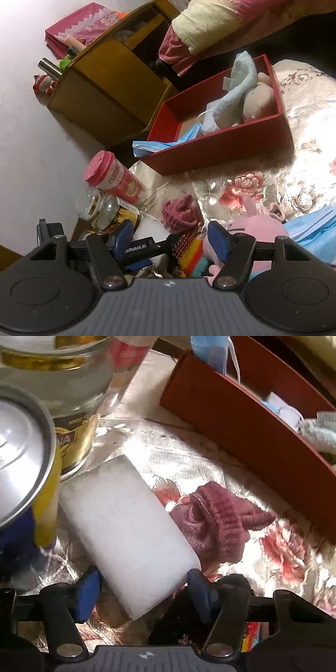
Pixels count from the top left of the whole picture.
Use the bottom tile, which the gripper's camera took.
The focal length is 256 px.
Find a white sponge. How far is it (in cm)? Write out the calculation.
Pixel: (128, 524)
Opposite edges: (85, 472), (169, 595)
Size in pixels = √((169 - 85)² + (595 - 472)²) = 149 px
Physical size ≈ 9.2 cm
Depth = focal length · physical size / size in pixels = 256 · 9.2 / 149 = 15.8 cm
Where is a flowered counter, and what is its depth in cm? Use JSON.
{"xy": [299, 559], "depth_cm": 23.0}
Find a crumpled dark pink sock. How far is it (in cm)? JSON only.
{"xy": [215, 521], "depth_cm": 16.4}
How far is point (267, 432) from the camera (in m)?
0.205
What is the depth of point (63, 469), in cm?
15.8
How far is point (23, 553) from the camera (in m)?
0.073
